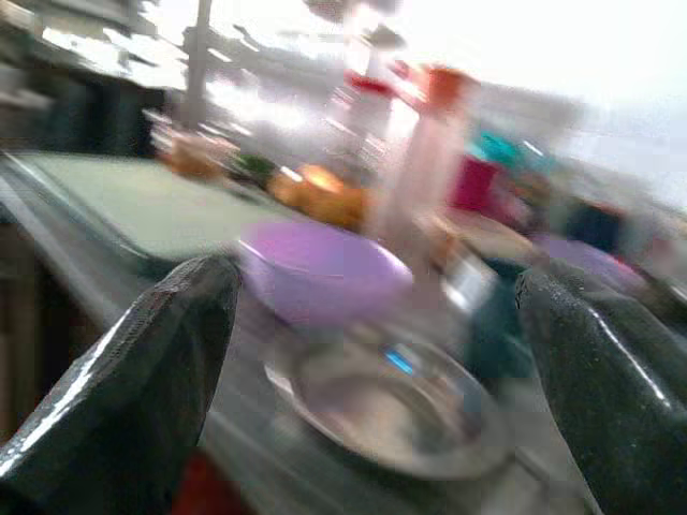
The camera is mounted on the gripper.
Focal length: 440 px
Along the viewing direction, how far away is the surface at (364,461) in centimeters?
About 24.1 cm

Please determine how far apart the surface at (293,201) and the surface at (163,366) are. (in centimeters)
About 63.2 cm

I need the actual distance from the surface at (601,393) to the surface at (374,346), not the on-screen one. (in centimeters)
About 27.4 cm

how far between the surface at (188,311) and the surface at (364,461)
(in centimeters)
About 20.4 cm

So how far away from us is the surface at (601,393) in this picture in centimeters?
About 6.9 cm

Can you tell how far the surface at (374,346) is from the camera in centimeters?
About 33.8 cm

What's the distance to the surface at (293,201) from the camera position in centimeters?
About 68.6 cm

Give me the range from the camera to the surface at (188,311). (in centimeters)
About 7.1 cm

